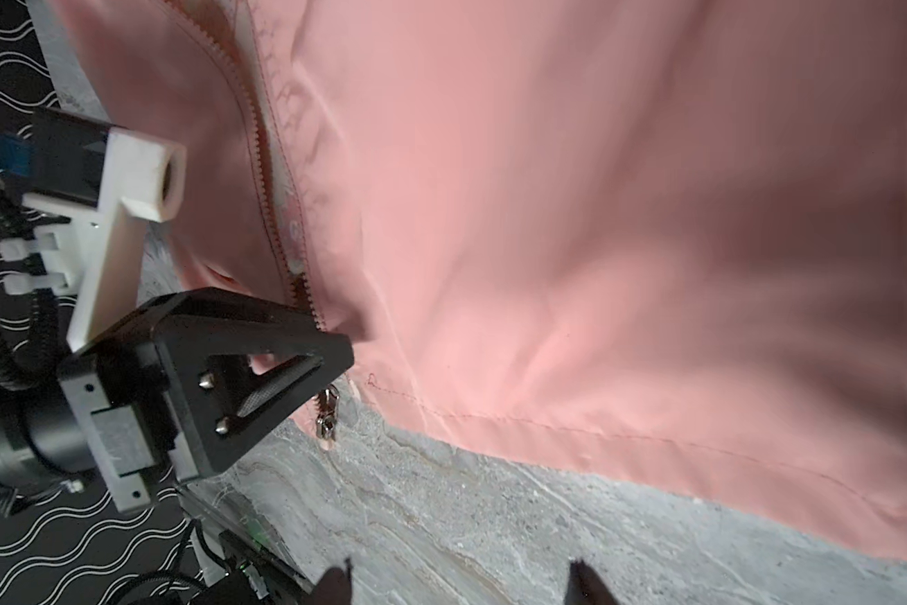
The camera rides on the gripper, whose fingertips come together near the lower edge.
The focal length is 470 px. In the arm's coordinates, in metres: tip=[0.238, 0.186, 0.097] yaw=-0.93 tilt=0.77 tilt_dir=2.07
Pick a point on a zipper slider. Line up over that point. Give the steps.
Zipper slider: at (326, 433)
Spot straight below the gripper: (626, 427)
Error right in the image ≈ -0.190 m
Error up in the image ≈ -0.086 m
Image right, in the arm's axes = (cos(yaw), sin(yaw)) = (cos(-0.93), sin(-0.93)) = (0.598, -0.802)
Image up, in the arm's axes = (-sin(yaw), cos(yaw)) = (0.802, 0.598)
Move = error right × image right + error up × image up = -0.190 × (0.598, -0.802) + (-0.086) × (0.802, 0.598) = (-0.183, 0.101) m
New position = tip + move = (0.238, 0.186) + (-0.183, 0.101) = (0.055, 0.287) m
Distance to move = √((-0.183)² + 0.101²) = 0.209 m
Lined up before moving (within 0.02 m)? 0.209 ≥ 0.02, so no
